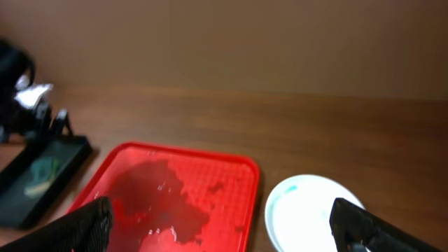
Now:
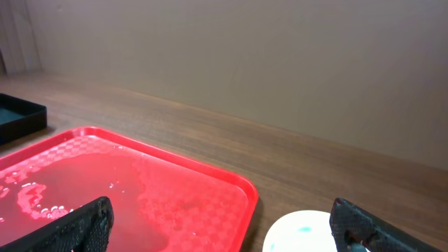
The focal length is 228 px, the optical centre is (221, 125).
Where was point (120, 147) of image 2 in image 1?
[152, 153]
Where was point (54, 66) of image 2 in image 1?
[63, 79]
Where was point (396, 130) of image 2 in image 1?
[370, 77]
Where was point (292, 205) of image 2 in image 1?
[285, 170]
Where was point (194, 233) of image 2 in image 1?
[223, 208]
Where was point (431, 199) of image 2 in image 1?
[393, 135]
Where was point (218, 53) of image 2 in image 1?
[202, 42]
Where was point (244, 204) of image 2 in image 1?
[251, 178]
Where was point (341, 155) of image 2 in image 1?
[325, 109]
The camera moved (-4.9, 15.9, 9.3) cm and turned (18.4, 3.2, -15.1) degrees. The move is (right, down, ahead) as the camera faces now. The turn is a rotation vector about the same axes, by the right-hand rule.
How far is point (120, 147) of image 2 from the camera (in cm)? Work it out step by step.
In image 1: (152, 153)
Lens distortion: small
With the camera's turn undone = (152, 153) rotated by (-18.4, -3.2, 15.1) degrees = (116, 210)
Shift in y = 210 − 147 = 63 px
Pixels from centre = 210 − 125 = 85 px
Depth = (focal length × move down − pixels from centre × move ahead) ÷ shift = (228 × 15.9 − 85 × 9.3) ÷ 63 = (3625.2 − 790.5) ÷ 63 = 2834.7 ÷ 63 = 45.0 cm
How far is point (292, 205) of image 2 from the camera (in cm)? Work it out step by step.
In image 1: (285, 170)
Lens distortion: small
With the camera's turn undone = (285, 170) rotated by (-18.4, -3.2, 15.1) degrees = (253, 269)
Shift in y = 269 − 205 = 64 px
Pixels from centre = 269 − 125 = 144 px
Depth = (focal length × move down − pixels from centre × move ahead) ÷ shift = (228 × 15.9 − 144 × 9.3) ÷ 64 = (3625.2 − 1339.2) ÷ 64 = 2286 ÷ 64 = 35.7 cm
